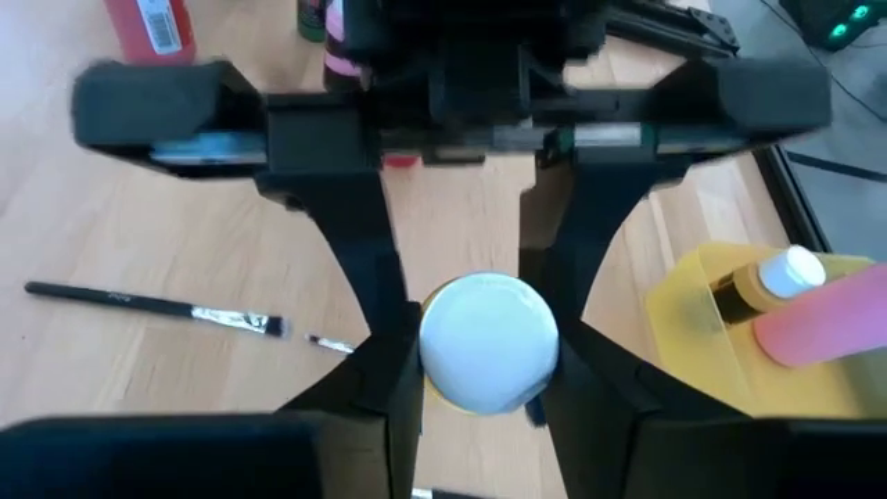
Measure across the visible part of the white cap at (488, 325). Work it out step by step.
Real span ≈ 2.7 cm
Opposite edges: (488, 273), (488, 413)
Span in the image = 413 - 273 = 140 px
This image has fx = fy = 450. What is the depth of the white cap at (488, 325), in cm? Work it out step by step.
Distance from the camera = focal length · real span / span in the image = 450 · 2.7 / 140 = 8.7 cm
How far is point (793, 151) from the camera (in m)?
2.141
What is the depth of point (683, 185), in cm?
43.6
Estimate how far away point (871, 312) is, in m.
0.293
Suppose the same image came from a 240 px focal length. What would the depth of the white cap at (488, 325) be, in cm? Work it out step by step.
Distance from the camera = focal length · real span / span in the image = 240 · 2.7 / 140 = 4.6 cm
